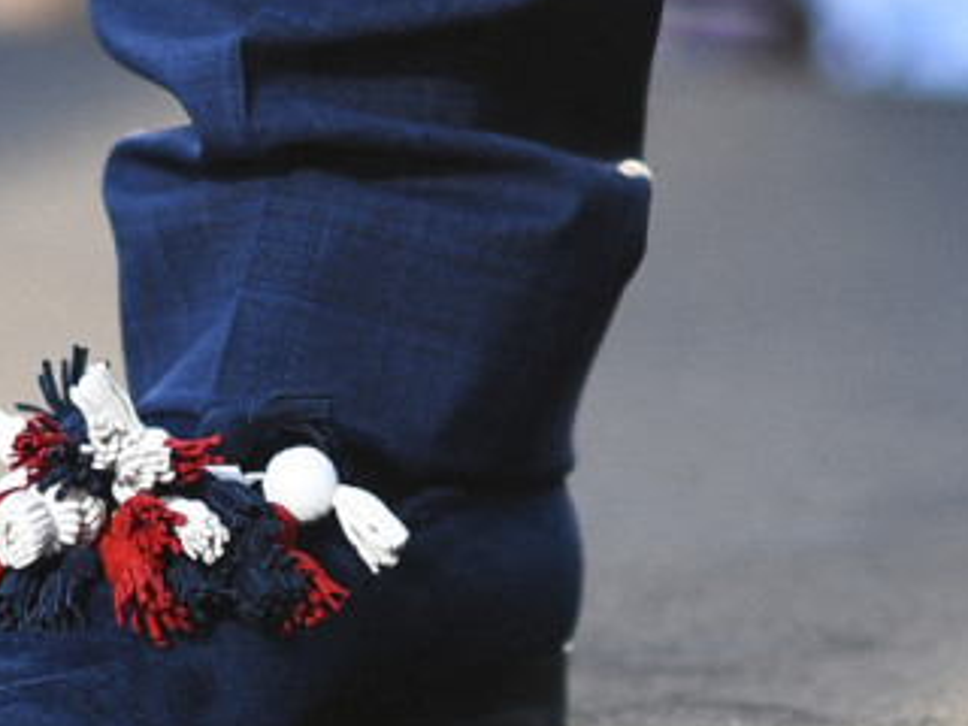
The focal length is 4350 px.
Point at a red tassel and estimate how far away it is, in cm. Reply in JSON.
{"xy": [143, 570], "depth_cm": 136.7}
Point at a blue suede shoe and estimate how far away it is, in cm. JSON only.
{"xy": [201, 612], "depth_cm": 137.0}
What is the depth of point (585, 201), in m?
1.466
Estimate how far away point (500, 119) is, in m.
1.488
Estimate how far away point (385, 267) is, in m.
1.451
